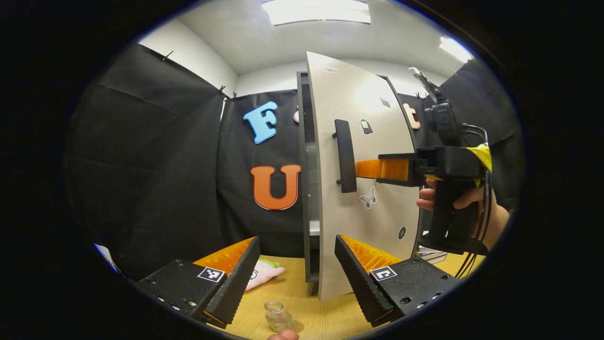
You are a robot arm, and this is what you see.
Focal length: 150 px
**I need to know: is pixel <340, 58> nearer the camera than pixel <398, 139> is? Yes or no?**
No.

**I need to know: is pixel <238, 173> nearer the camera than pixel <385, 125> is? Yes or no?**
No.

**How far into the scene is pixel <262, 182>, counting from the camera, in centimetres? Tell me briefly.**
I'd estimate 81.8 cm.

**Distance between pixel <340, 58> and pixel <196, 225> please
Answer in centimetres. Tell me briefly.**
Roughly 215.0 cm in a straight line.

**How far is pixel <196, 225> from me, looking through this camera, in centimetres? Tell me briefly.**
It's about 62.9 cm away.

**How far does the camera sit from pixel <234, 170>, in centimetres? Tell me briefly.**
Approximately 82.8 cm.

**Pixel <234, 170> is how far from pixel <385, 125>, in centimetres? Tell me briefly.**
The distance is about 79.5 cm.

